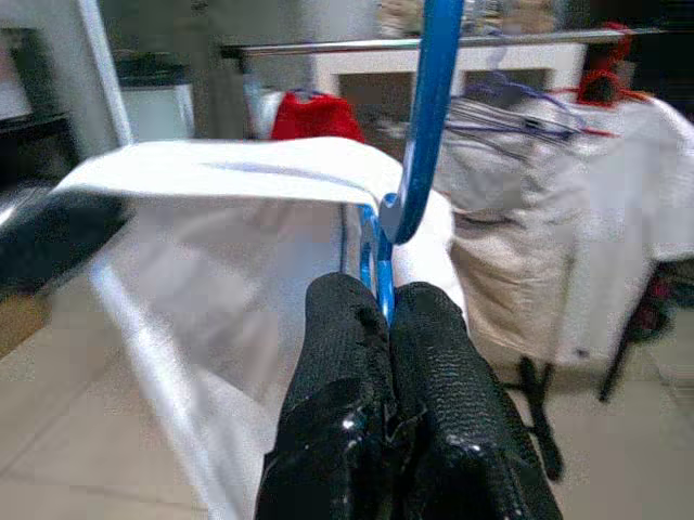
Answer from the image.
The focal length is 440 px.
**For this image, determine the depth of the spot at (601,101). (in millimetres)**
The spot at (601,101) sits about 754 millimetres away.

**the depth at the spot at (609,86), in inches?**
Close to 29.0 inches.

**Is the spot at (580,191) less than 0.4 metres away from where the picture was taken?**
No.

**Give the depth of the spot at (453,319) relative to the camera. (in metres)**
It's 0.076 metres away.

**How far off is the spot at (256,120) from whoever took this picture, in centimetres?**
91.6 centimetres.

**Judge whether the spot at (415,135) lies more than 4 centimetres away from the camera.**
Yes.

